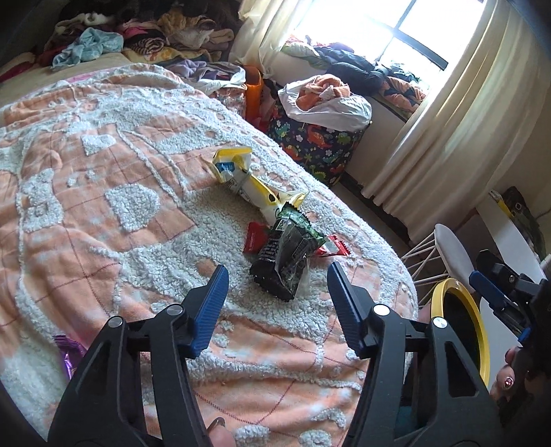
Of the dinosaur-print laundry bag near <317, 144> and the orange-and-white bedspread near <103, 213>, the one farther from the camera is the dinosaur-print laundry bag.
The actual length of the black-green wrapper near <288, 256> is close to 3 inches.
The depth of the black-green wrapper near <288, 256> is 7 inches.
